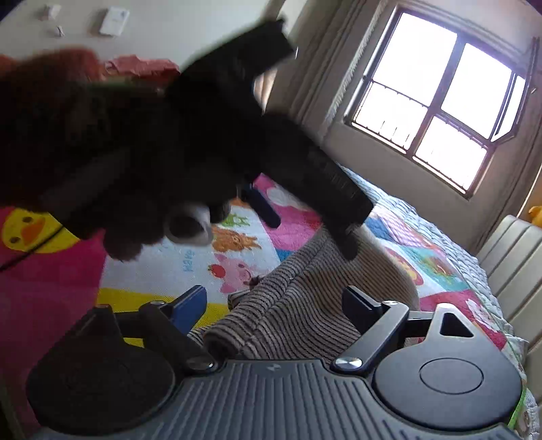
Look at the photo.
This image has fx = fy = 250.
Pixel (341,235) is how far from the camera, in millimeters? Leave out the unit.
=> 160
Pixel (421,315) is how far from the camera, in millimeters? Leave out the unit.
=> 81
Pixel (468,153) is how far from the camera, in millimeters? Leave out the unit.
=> 1662
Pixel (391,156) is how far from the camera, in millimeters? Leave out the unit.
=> 1992
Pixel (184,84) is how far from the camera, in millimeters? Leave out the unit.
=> 114
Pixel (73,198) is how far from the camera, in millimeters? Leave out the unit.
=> 99
